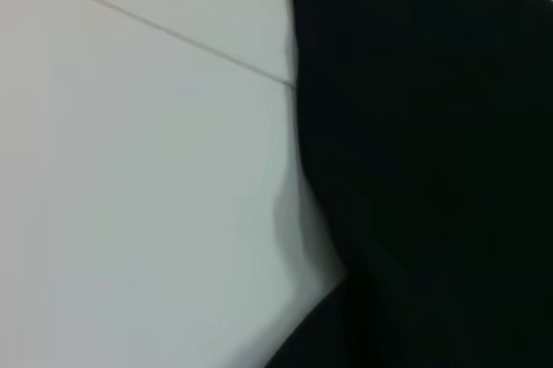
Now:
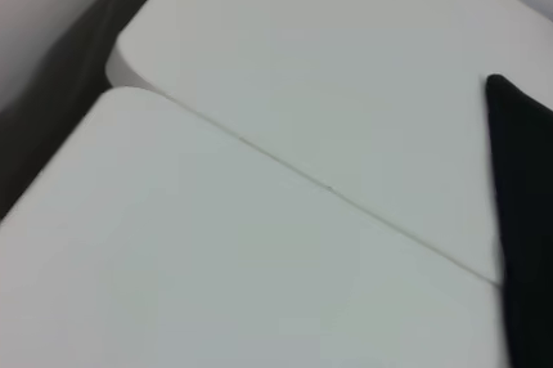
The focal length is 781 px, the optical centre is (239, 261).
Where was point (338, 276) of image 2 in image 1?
[86, 88]
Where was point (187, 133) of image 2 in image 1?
out of view
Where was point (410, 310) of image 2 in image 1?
[180, 120]
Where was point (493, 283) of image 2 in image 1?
[283, 82]
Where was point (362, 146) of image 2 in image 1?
out of view
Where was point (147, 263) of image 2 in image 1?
out of view
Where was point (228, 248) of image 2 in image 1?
out of view
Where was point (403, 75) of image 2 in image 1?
out of view
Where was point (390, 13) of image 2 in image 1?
out of view
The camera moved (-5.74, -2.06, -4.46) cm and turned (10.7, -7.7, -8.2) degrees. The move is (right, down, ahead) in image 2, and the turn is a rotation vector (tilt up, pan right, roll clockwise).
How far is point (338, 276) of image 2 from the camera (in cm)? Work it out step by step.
Match in image 1: (86, 88)
Lens distortion: small
Without the rotation = (86, 88) rotated by (-10.7, 7.7, 8.2) degrees = (210, 226)
Shift in x = 210 - 338 = -128 px
Pixels from centre = 210 - 239 = -29 px
Depth = (focal length * move right - pixels from centre * move ahead) / shift = (781 * (-5.74) - (-29) * (-4.46)) / (-128) = (-4482.94 - 129.34) / (-128) = -4612.28 / (-128) = 36.0 cm
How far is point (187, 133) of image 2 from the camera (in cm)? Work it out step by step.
Match in image 1: out of view, so can't triangulate
Depth: about 37.7 cm
